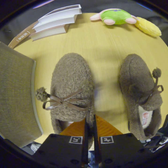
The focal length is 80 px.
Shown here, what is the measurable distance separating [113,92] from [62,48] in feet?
0.684

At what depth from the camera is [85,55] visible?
19.6 cm

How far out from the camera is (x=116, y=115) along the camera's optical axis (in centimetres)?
16.3

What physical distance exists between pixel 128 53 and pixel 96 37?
11.9 cm

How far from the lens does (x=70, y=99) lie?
0.122 metres

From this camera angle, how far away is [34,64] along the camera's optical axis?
20.1 cm

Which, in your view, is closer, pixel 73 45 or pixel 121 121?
pixel 121 121

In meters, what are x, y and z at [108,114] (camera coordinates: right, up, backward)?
(0.059, -0.086, -0.165)

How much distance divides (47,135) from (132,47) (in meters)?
0.427

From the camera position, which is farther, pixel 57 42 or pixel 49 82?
pixel 57 42

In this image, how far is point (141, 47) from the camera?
7.34 inches

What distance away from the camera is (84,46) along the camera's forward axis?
0.664 feet

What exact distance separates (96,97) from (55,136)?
0.133 meters

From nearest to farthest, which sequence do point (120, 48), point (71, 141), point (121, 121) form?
point (71, 141), point (121, 121), point (120, 48)

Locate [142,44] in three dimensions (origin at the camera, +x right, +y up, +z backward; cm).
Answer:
(21.3, 17.9, -18.8)

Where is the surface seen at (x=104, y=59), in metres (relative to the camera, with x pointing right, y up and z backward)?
(0.053, 0.074, -0.189)

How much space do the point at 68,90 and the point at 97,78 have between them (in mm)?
84

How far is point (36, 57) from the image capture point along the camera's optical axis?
211mm

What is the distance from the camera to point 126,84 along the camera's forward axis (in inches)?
4.96

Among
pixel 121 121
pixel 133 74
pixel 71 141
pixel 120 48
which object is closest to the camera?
pixel 71 141

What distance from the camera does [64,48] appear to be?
20.7cm

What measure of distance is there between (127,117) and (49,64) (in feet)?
0.895
